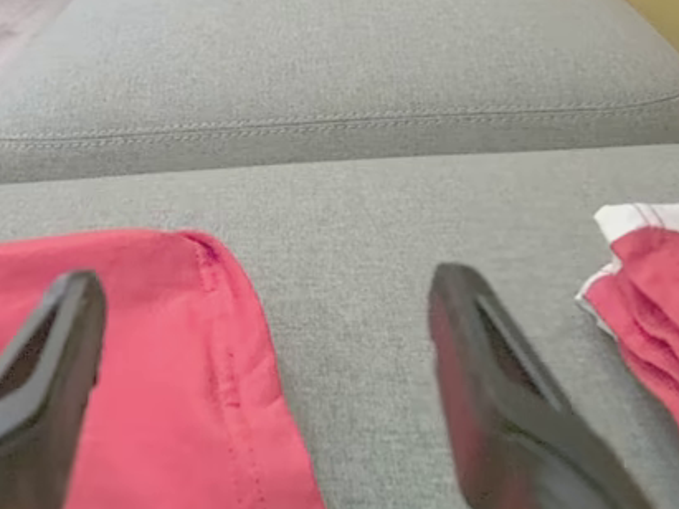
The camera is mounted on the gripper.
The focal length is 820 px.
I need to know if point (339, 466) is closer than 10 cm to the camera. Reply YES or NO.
NO

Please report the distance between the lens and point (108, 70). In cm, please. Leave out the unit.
58.6

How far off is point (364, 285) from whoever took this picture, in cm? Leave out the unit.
28.9

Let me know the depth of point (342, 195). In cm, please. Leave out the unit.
36.3

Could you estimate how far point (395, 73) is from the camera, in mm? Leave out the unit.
561

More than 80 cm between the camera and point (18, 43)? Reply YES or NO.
YES

